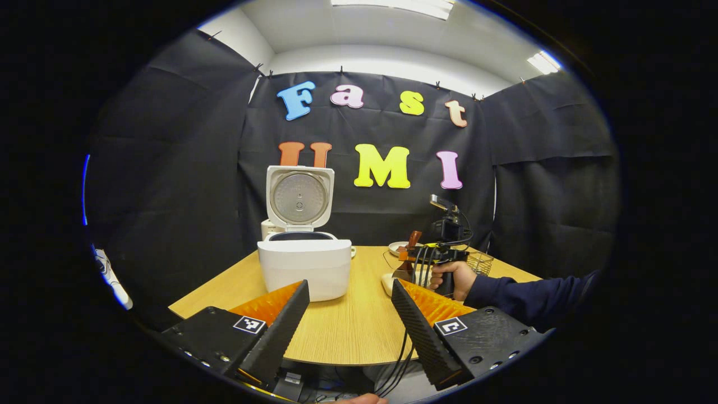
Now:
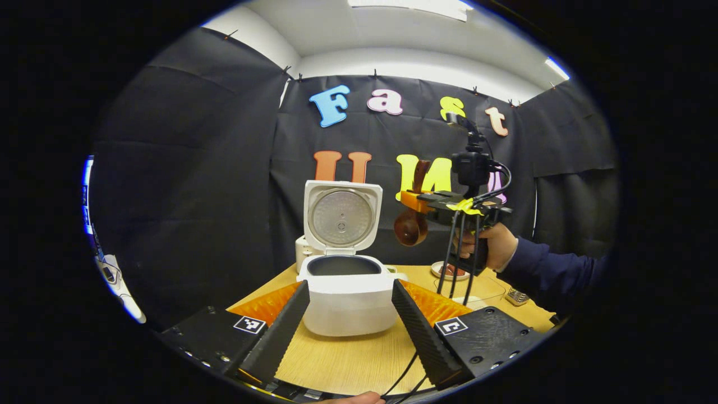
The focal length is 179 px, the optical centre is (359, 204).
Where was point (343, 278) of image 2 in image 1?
[297, 242]
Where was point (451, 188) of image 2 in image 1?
[407, 174]
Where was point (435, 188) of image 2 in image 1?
[391, 175]
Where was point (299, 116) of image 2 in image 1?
[267, 111]
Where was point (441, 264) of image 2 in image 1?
[398, 244]
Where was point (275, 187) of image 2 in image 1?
[243, 177]
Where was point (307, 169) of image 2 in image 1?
[272, 159]
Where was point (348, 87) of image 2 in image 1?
[314, 83]
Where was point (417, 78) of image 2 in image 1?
[381, 74]
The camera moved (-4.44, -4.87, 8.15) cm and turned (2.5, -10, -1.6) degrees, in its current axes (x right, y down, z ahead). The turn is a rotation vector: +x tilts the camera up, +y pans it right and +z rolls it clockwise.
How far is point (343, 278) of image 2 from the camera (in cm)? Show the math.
Match in image 1: (297, 242)
Lens distortion: too large to triangulate
Depth ≈ 30.9 cm
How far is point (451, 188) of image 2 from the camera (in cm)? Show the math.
Match in image 1: (407, 174)
Lens distortion: too large to triangulate
Depth ≈ 91.6 cm
